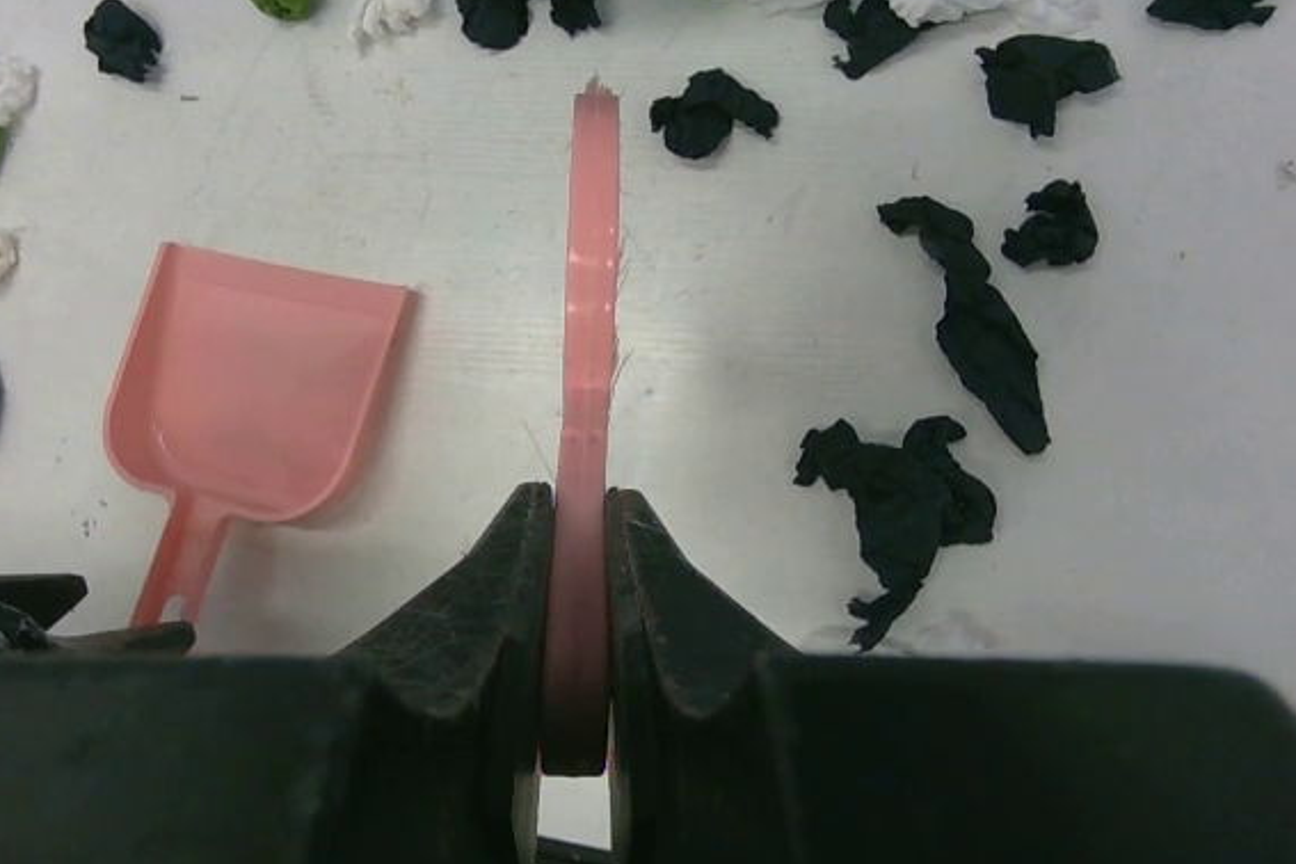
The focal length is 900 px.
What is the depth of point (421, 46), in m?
0.456
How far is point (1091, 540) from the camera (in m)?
0.365
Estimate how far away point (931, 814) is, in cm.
3.1
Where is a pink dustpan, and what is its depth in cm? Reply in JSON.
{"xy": [248, 382], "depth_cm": 46.1}
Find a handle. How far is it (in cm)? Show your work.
Position in the image: (186, 554)
Edge pixels: (156, 558), (211, 578)
Span in pixels = √((211 − 156)² + (578 − 558)²) = 59 px
Physical span ≈ 2.9 cm
Distance = focal length × physical span / span in pixels = 900 × 2.9 / 59 = 44.2 cm
